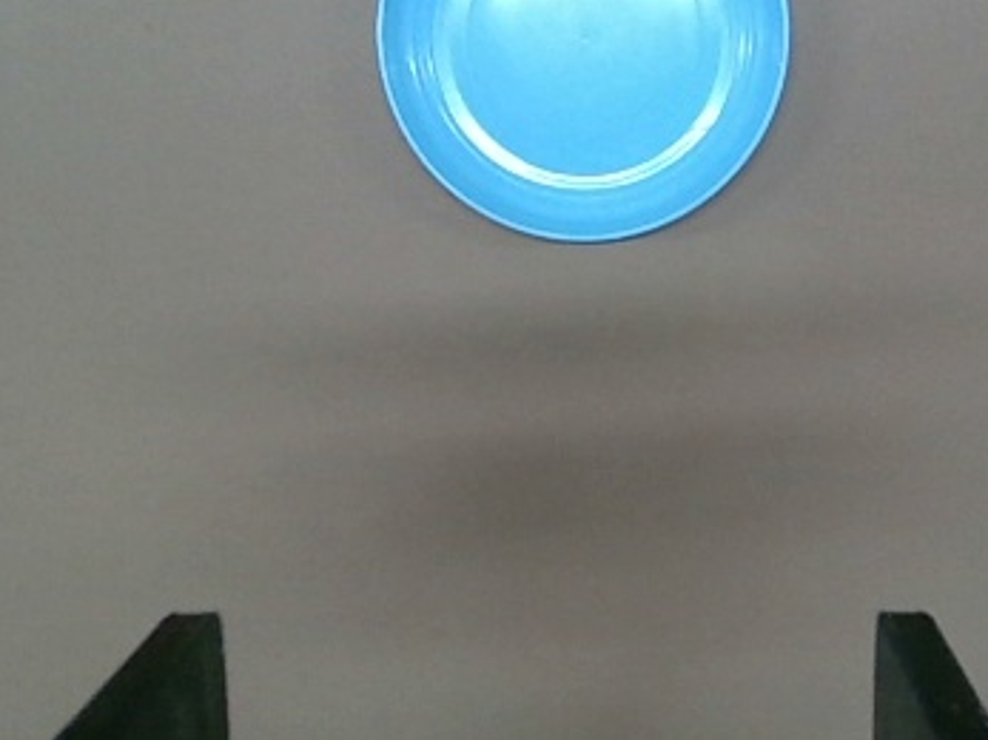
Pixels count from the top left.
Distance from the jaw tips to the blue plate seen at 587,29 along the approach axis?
about 395 mm
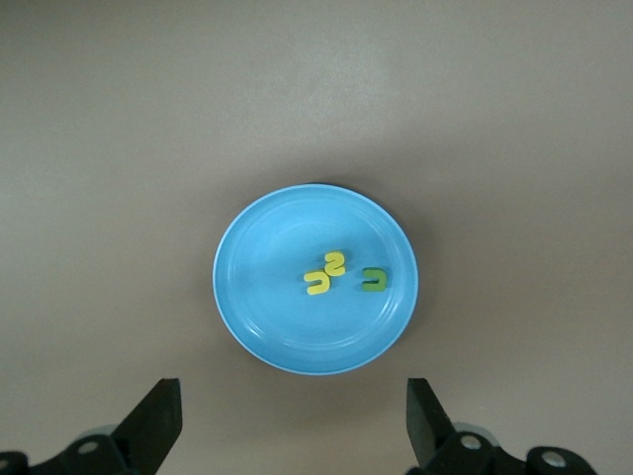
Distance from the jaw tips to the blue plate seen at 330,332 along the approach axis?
about 234 mm
